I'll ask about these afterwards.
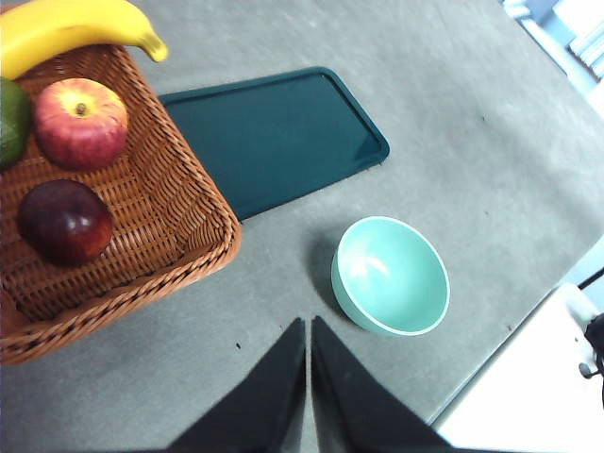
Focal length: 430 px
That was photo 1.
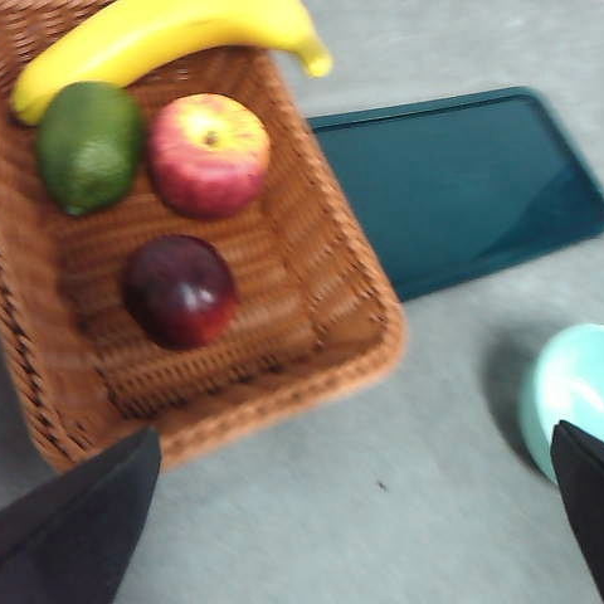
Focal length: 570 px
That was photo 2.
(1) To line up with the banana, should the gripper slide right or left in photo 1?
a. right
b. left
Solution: b.
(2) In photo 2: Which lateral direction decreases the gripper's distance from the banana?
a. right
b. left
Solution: b.
